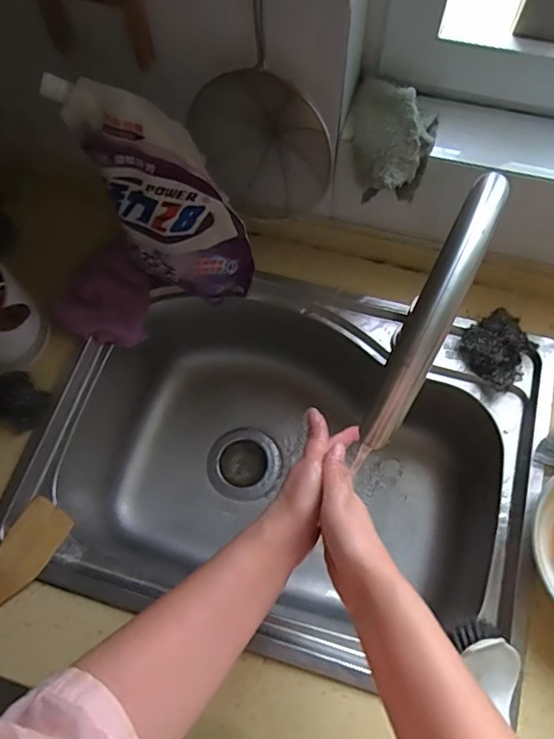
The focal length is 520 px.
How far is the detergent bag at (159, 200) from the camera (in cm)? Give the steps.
Edges: (88, 78), (216, 298)
Physical span ≈ 28.3 cm
Apparent span = √((216 - 88)² + (298 - 78)²) = 255 px
Distance = focal length · physical span / apparent span = 520 · 28.3 / 255 = 57.7 cm
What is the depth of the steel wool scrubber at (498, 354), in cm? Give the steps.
Edges: (477, 321), (520, 379)
Physical span ≈ 8.7 cm
Apparent span = √((520 - 477)² + (379 - 321)²) = 72 px
Distance = focal length · physical span / apparent span = 520 · 8.7 / 72 = 62.8 cm
